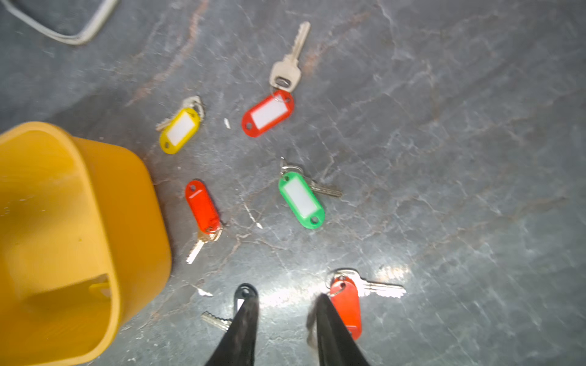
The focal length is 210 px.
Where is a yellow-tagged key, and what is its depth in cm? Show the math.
Position in the image: (178, 132)
Edges: (162, 149), (196, 112)
Size in the image = sqrt((196 - 162)^2 + (149 - 112)^2) = 50 px
Real size: about 4.8 cm
Distance from the camera = focal length * real size / size in the image = 210 * 4.8 / 50 = 20.2 cm
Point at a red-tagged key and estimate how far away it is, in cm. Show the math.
Position in the image: (273, 109)
Edges: (243, 130), (292, 97)
Size in the image = sqrt((292 - 243)^2 + (130 - 97)^2) = 59 px
Real size: about 4.9 cm
Distance from the camera = focal length * real size / size in the image = 210 * 4.9 / 59 = 17.4 cm
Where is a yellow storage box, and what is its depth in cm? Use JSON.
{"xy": [86, 253], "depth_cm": 22.1}
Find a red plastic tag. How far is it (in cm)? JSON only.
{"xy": [342, 290], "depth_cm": 16.5}
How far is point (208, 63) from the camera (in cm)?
18.5
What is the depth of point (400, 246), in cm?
15.9
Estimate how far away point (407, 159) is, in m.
0.155
